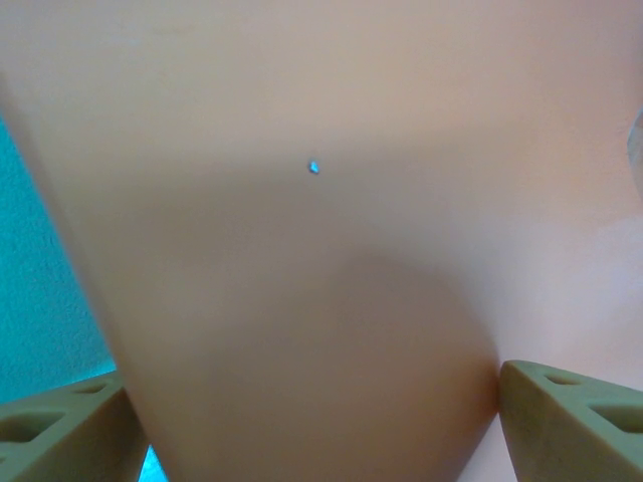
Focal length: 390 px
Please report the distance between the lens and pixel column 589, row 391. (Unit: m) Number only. 0.073
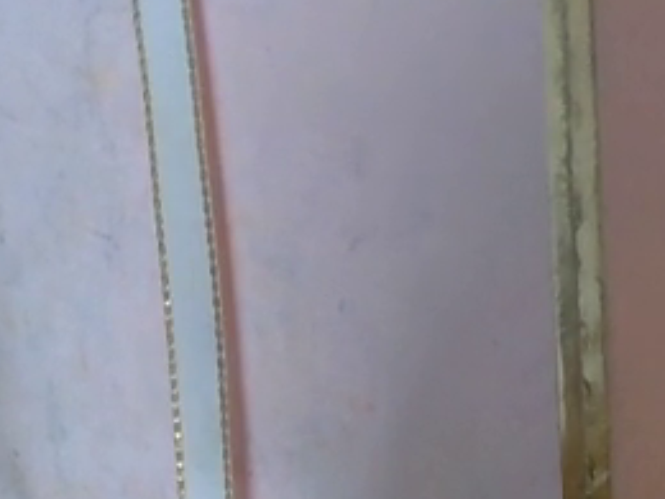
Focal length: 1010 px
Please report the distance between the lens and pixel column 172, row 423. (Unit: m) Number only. 0.124
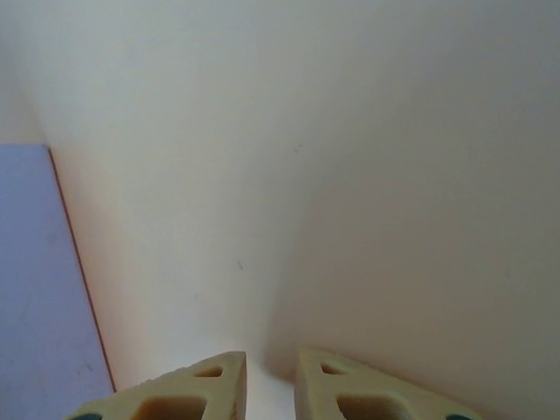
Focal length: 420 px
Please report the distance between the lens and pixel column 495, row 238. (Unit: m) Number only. 0.067
